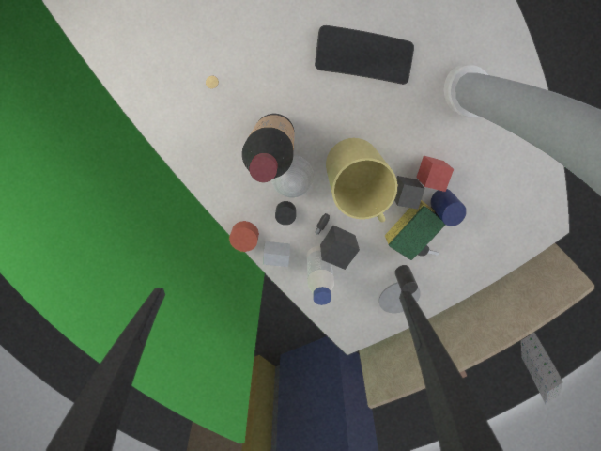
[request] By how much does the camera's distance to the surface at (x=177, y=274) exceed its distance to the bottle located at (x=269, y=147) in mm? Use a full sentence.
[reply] The range offset of the surface at (x=177, y=274) beyond the bottle located at (x=269, y=147) is 538 mm.
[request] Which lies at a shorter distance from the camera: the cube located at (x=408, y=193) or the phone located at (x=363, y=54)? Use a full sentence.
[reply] In the comparison between the cube located at (x=408, y=193) and the phone located at (x=363, y=54), the closer to the camera is the phone.
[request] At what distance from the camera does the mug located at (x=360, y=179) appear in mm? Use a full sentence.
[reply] The mug located at (x=360, y=179) has a depth from the camera of 508 mm.
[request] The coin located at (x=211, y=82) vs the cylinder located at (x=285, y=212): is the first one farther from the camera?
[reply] no
